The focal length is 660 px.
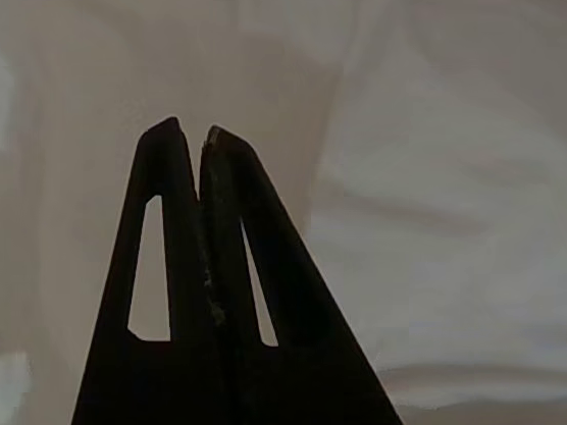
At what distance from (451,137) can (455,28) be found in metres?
0.07

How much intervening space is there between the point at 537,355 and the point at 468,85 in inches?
5.58

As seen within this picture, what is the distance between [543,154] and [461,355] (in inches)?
4.47

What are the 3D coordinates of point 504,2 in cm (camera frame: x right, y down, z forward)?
(12.5, -12.2, 40.5)

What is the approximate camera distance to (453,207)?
14.21 inches

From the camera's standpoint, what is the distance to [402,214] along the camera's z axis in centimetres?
35.6

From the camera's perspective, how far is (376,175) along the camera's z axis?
1.175ft

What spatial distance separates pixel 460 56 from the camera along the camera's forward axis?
37.9 centimetres

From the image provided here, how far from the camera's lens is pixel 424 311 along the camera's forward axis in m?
0.35

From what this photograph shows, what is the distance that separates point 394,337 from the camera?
0.35 m

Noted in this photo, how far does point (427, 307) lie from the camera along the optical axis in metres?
0.35

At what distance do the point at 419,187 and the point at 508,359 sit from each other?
9.4 cm

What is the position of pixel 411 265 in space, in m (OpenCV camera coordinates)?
(0.062, 0.026, 0.353)

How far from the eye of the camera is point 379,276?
1.146 feet

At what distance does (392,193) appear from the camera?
14.07 inches

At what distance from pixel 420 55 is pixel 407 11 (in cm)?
2.8

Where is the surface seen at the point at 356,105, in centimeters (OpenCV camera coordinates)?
(3.7, -5.8, 36.3)
